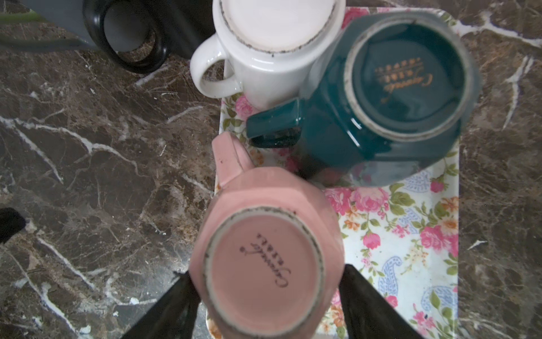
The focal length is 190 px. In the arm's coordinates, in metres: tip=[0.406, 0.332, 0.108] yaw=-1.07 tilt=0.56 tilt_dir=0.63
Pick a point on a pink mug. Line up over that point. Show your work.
Pink mug: at (266, 269)
Where the gripper would land: (268, 276)
Offset right in the picture: about 0.001 m
Offset up in the picture: about 0.012 m
Picture right, in the arm's axes = (cos(yaw), sin(yaw)) = (cos(-1.07), sin(-1.07)) = (0.480, -0.877)
Picture up, in the arm's axes = (-sin(yaw), cos(yaw)) = (0.877, 0.480)
Move = offset right * picture right + offset up * picture up = 0.001 * (0.480, -0.877) + 0.012 * (0.877, 0.480) = (0.011, 0.005) m
New position = tip + move = (0.406, 0.332) + (0.011, 0.005) = (0.417, 0.337) m
Distance to move = sqrt(0.011^2 + 0.005^2) = 0.012 m
Lined up before the move (within 0.02 m)? 0.012 < 0.02, so yes
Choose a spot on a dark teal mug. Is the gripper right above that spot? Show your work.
Dark teal mug: at (367, 128)
Where the gripper would land: (268, 276)
Offset right in the picture: about 0.040 m
Offset up in the picture: about 0.061 m
Picture right, in the arm's axes = (cos(yaw), sin(yaw)) = (cos(-1.07), sin(-1.07)) = (0.480, -0.877)
Picture up, in the arm's axes = (-sin(yaw), cos(yaw)) = (0.877, 0.480)
Move = offset right * picture right + offset up * picture up = 0.040 * (0.480, -0.877) + 0.061 * (0.877, 0.480) = (0.073, -0.006) m
New position = tip + move = (0.406, 0.332) + (0.073, -0.006) = (0.479, 0.326) m
Distance to move = sqrt(0.073^2 + (-0.006)^2) = 0.073 m
Lined up (within 0.02 m)? 0.073 >= 0.02, so no
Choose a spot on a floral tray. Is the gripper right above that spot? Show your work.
Floral tray: at (398, 221)
Where the gripper would land: (268, 276)
Offset right in the picture: about 0.114 m
Offset up in the picture: about 0.011 m
Picture right, in the arm's axes = (cos(yaw), sin(yaw)) = (cos(-1.07), sin(-1.07)) = (0.480, -0.877)
Picture up, in the arm's axes = (-sin(yaw), cos(yaw)) = (0.877, 0.480)
Move = offset right * picture right + offset up * picture up = 0.114 * (0.480, -0.877) + 0.011 * (0.877, 0.480) = (0.064, -0.095) m
New position = tip + move = (0.406, 0.332) + (0.064, -0.095) = (0.470, 0.237) m
Distance to move = sqrt(0.064^2 + (-0.095)^2) = 0.115 m
Lined up (within 0.02 m)? 0.115 >= 0.02, so no
